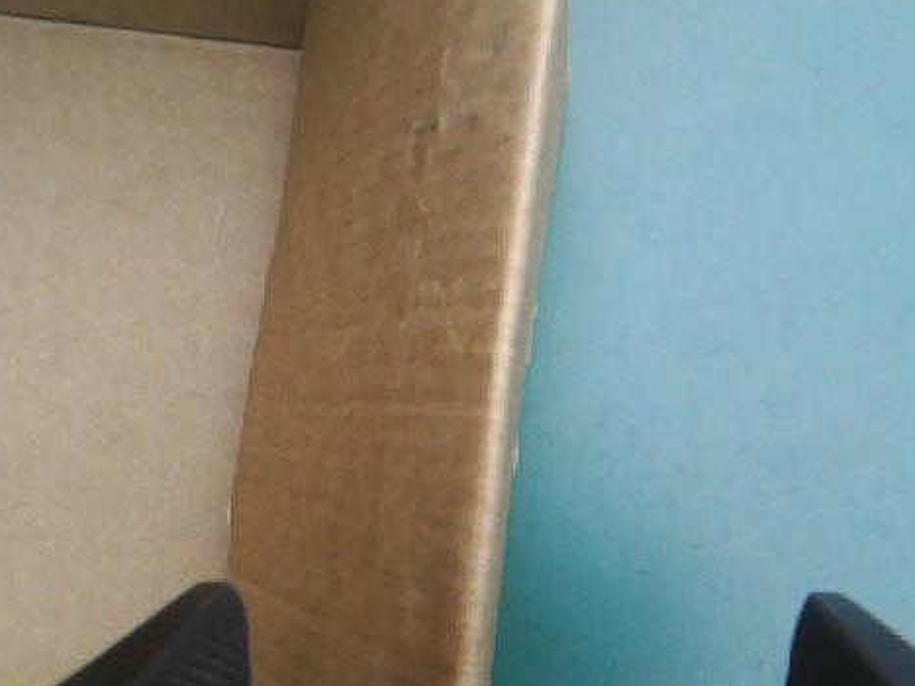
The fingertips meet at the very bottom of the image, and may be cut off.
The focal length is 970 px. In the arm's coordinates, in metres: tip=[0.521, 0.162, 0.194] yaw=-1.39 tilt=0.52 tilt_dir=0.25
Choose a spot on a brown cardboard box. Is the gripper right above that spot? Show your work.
Brown cardboard box: pixel (98, 216)
Going straight down, the gripper lands at: (526, 607)
Gap right in the picture: about -0.105 m
Gap up in the picture: about 0.092 m
Picture right, in the arm's axes = (cos(yaw), sin(yaw)) = (cos(-1.39), sin(-1.39)) = (0.180, -0.984)
Picture up, in the arm's axes = (-sin(yaw), cos(yaw)) = (0.984, 0.180)
Move = gap right * picture right + gap up * picture up = -0.105 * (0.180, -0.984) + 0.092 * (0.984, 0.180) = (0.072, 0.120) m
New position = tip + move = (0.521, 0.162) + (0.072, 0.120) = (0.593, 0.282) m
Length of the move = sqrt(0.072^2 + 0.120^2) = 0.140 m
Lined up (within 0.02 m)? 0.140 >= 0.02, so no
